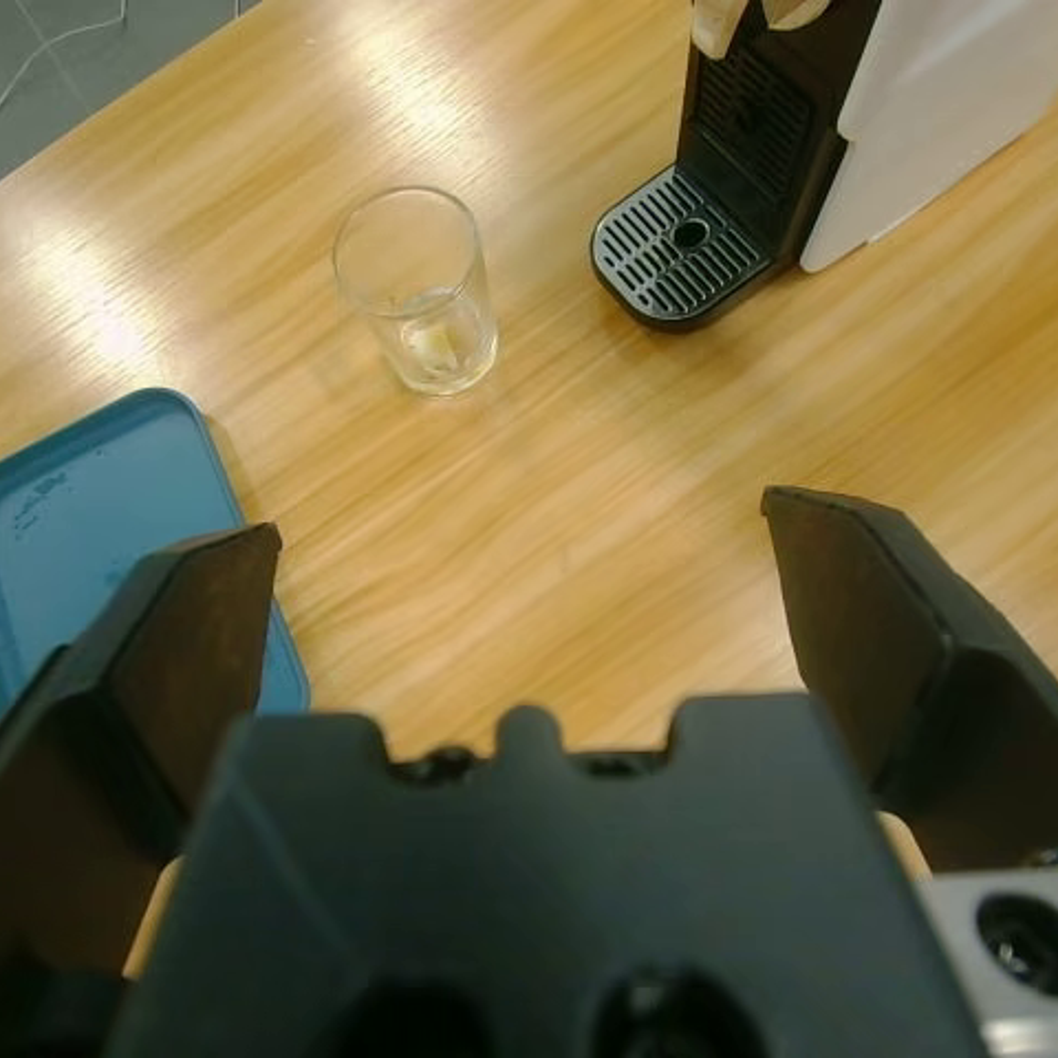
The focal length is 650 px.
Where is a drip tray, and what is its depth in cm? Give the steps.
Location: (673, 254)
Endpoints: (621, 204), (724, 307)
Size in pixels = √((724 - 621)² + (307 - 204)²) = 146 px
True size ≈ 8.5 cm
Depth = focal length · true size / size in pixels = 650 · 8.5 / 146 = 37.8 cm
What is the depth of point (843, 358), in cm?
36.1
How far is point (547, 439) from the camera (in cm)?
37.1
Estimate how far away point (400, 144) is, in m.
0.424
